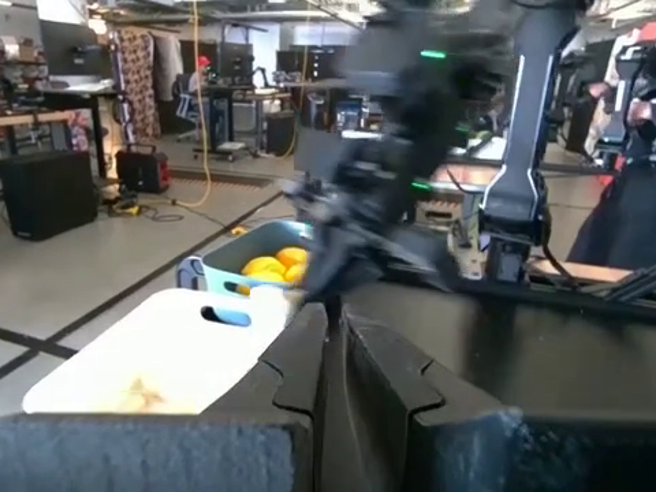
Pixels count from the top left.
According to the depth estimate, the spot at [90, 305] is 2.17 meters from the camera.
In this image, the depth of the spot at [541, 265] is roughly 0.69 meters.
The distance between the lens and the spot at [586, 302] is 0.63 meters.
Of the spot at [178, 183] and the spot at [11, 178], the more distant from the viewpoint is the spot at [178, 183].
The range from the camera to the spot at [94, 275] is 2.50 meters.
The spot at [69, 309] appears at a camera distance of 2.13 meters.
